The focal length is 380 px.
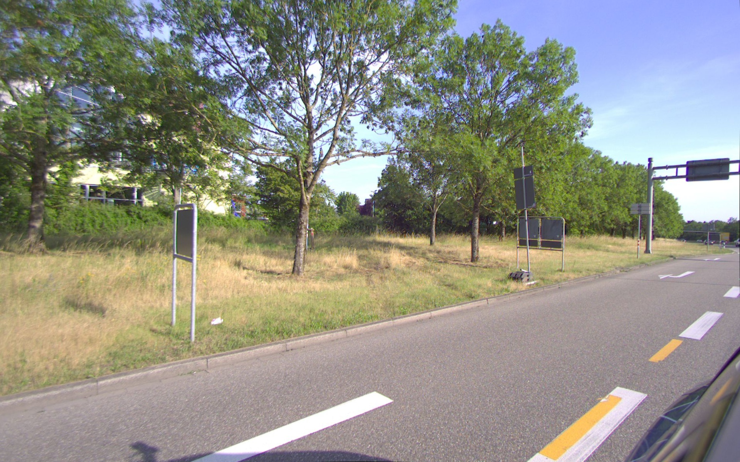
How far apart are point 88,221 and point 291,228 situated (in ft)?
45.3

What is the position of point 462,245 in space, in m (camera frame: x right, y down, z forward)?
(6.32, 1.17, 24.90)

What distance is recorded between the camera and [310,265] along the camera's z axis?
13.6 metres

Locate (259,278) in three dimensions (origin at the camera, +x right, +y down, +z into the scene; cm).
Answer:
(-294, 139, 1071)

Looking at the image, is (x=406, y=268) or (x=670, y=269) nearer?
(x=406, y=268)

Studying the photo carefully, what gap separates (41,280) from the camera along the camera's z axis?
7983 mm

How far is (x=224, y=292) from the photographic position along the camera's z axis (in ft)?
25.5

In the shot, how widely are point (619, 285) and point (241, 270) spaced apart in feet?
36.5

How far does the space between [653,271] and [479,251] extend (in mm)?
7243

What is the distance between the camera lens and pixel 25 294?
6869 mm

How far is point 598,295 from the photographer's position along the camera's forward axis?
9.30m

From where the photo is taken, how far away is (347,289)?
899cm

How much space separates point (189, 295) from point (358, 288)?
360 cm

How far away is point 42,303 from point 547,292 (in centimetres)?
1080

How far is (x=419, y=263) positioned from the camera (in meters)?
15.6

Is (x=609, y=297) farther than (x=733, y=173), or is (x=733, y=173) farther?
(x=733, y=173)

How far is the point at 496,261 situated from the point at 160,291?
13853mm

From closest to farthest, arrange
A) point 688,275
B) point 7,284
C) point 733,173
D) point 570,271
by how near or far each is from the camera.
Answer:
point 7,284 < point 570,271 < point 688,275 < point 733,173

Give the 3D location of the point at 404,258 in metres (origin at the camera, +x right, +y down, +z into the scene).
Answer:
(1.76, 1.38, 17.17)

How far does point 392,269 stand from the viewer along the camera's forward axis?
44.9 ft

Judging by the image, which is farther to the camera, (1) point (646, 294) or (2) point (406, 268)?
(2) point (406, 268)

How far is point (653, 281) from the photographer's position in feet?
40.1

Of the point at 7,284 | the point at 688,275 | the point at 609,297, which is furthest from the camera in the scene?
the point at 688,275
